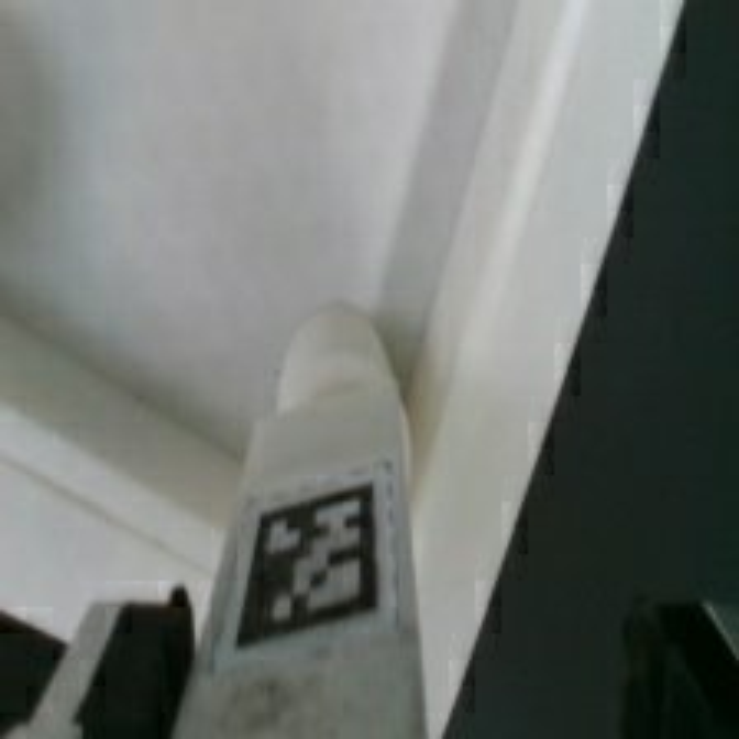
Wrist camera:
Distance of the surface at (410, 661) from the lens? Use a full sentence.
The depth of the surface at (410, 661) is 6.5 cm.
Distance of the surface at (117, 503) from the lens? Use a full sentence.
The depth of the surface at (117, 503) is 11.7 cm.
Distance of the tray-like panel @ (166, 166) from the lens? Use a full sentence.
The depth of the tray-like panel @ (166, 166) is 13.0 cm.
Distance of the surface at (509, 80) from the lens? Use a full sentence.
The depth of the surface at (509, 80) is 13.2 cm.
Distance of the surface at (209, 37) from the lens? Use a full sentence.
The depth of the surface at (209, 37) is 12.7 cm.
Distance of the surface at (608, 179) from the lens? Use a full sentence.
The depth of the surface at (608, 179) is 12.3 cm.
